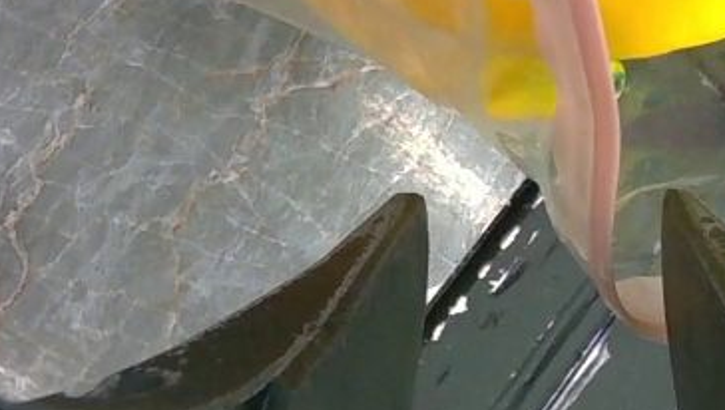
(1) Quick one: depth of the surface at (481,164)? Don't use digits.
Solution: three hundred forty-four millimetres
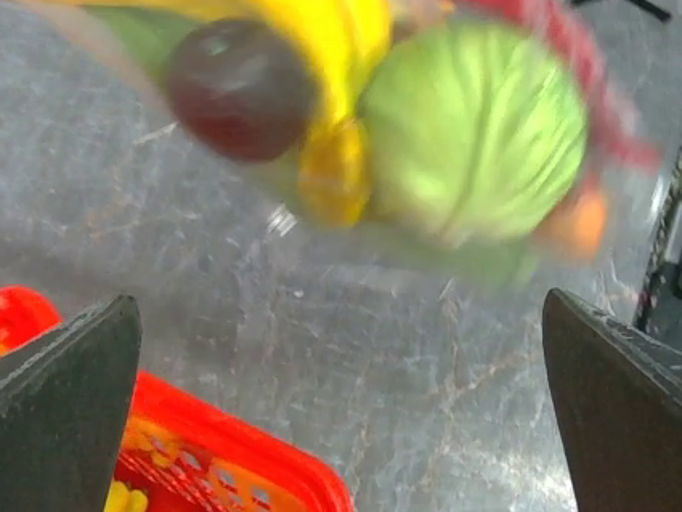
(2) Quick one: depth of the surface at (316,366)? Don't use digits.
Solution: four hundred eighty-four millimetres
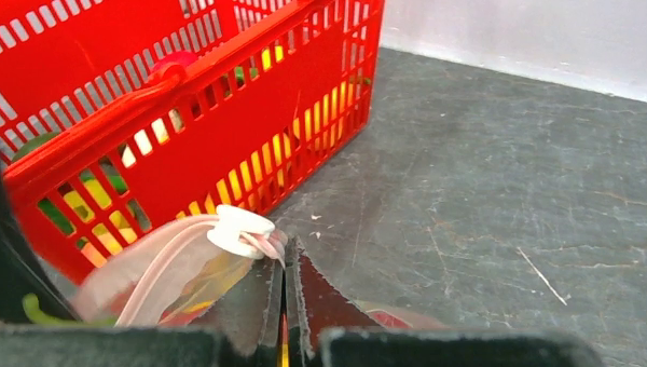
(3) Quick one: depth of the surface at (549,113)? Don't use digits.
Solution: six hundred twelve millimetres
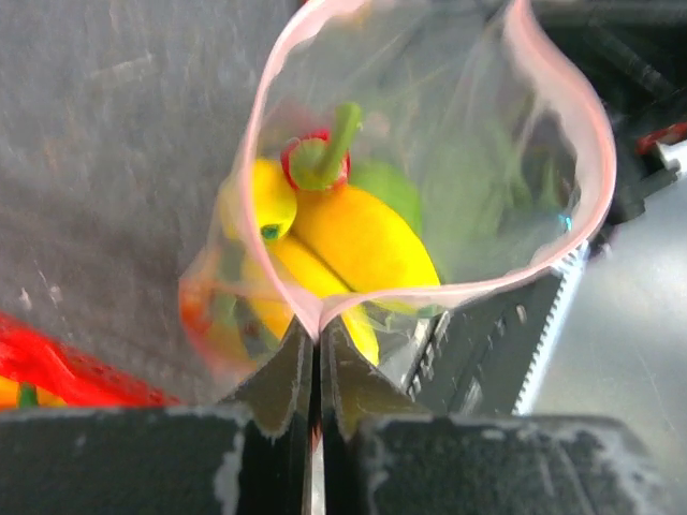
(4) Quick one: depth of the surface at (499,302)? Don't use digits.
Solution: five hundred three millimetres
